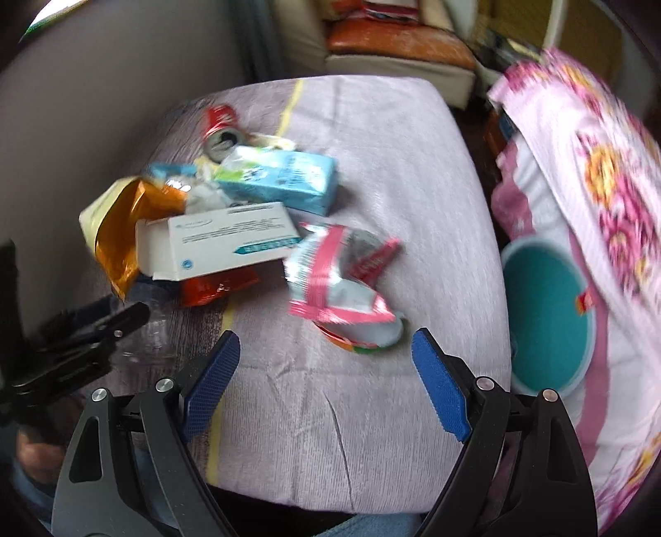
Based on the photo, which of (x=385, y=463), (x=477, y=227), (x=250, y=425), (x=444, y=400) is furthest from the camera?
(x=477, y=227)

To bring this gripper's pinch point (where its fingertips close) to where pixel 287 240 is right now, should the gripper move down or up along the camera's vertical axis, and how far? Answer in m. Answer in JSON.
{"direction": "up", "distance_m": 0.058}

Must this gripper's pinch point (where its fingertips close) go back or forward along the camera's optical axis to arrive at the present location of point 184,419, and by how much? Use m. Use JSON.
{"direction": "back", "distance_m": 0.070}

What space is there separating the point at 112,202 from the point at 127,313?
9.0 centimetres

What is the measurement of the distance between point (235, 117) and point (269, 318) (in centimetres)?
25.2

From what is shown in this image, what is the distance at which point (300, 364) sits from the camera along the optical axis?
7.57 inches

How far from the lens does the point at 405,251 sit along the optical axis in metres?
0.225

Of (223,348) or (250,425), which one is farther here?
(250,425)

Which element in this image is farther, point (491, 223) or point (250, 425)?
point (491, 223)

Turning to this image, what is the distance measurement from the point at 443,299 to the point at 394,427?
0.116 m

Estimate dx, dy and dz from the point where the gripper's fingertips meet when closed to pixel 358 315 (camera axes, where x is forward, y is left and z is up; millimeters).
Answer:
(24, -19, 6)

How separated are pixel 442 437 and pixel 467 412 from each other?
0.465 ft

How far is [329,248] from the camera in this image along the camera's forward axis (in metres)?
0.165

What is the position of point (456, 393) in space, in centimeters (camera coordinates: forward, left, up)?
(6.8, -4.3, -4.2)

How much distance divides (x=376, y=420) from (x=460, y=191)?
24.7cm

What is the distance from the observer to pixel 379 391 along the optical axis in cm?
17.9

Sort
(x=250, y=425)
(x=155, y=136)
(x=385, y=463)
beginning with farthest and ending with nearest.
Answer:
(x=155, y=136), (x=250, y=425), (x=385, y=463)

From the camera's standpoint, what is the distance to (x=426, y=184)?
0.256 meters

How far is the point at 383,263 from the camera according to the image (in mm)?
211

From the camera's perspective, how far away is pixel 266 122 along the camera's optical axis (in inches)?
12.75

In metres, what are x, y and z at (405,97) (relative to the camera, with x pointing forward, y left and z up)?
(0.333, -0.128, 0.276)

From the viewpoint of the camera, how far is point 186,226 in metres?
0.174

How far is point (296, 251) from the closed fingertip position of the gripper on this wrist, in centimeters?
6.5

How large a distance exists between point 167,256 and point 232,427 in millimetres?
149

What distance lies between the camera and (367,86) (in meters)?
0.351

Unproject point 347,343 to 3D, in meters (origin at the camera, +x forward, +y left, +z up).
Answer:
(0.169, -0.015, -0.052)

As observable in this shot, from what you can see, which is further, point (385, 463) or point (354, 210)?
point (354, 210)
